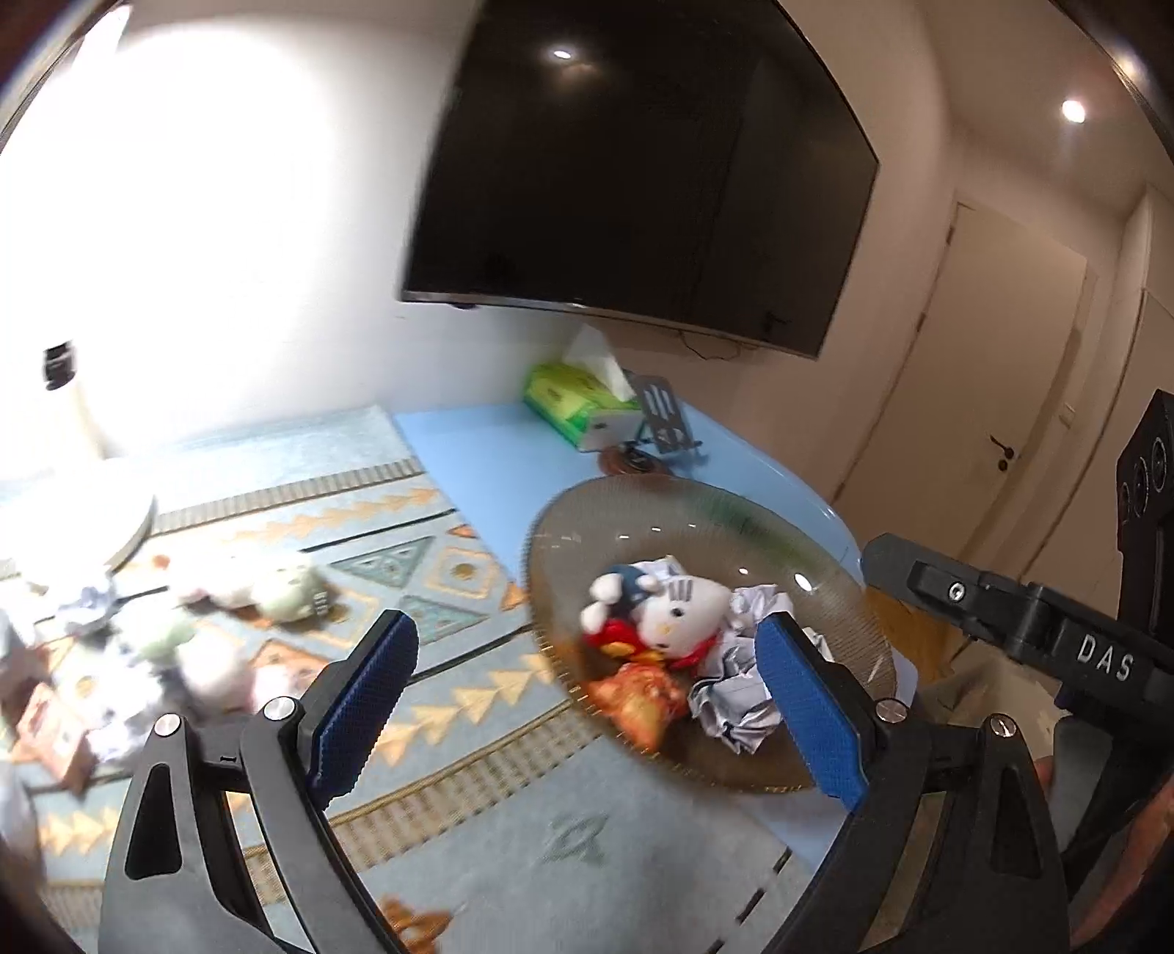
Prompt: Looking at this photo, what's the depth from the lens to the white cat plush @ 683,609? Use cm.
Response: 26.0 cm

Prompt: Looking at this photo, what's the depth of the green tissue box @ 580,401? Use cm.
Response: 52.4 cm

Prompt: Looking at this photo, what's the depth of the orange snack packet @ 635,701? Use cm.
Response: 22.0 cm

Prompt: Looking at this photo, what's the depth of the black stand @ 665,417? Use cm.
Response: 49.2 cm

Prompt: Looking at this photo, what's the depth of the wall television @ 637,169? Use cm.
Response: 37.5 cm

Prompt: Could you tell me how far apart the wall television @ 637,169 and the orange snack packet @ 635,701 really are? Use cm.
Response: 46.6 cm

